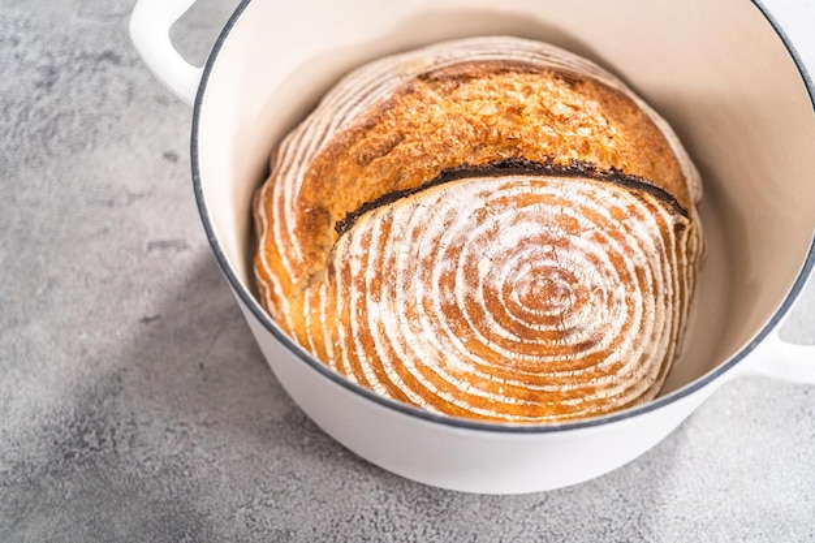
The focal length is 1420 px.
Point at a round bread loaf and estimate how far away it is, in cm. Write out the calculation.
Location: (484, 232)
Edge pixels: (258, 197), (695, 267)
Apparent size = √((695 - 258)² + (267 - 197)²) = 443 px
True size ≈ 20.5 cm
Depth = focal length · true size / apparent size = 1420 · 20.5 / 443 = 65.7 cm
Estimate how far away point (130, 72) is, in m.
0.82
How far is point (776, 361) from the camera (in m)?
0.59
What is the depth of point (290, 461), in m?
0.70
